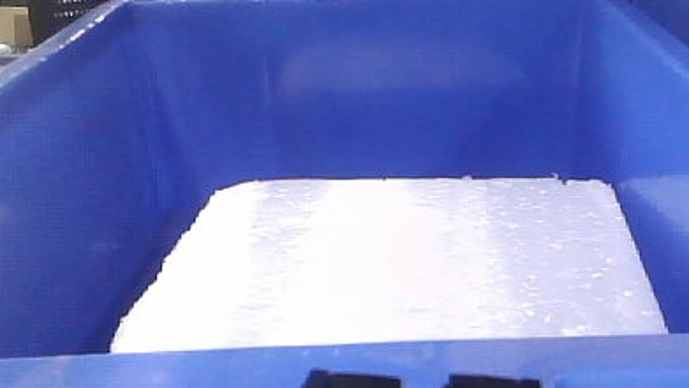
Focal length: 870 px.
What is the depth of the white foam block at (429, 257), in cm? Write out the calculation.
Physical size ≈ 24.6 cm
Endpoints: (163, 267), (637, 251)
Apparent size = sqrt((637 - 163)^2 + (267 - 251)^2) = 474 px
Distance from the camera = focal length * physical size / apparent size = 870 * 24.6 / 474 = 45.2 cm
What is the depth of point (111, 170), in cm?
54.4
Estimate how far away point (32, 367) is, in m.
0.207
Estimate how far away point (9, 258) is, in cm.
39.8
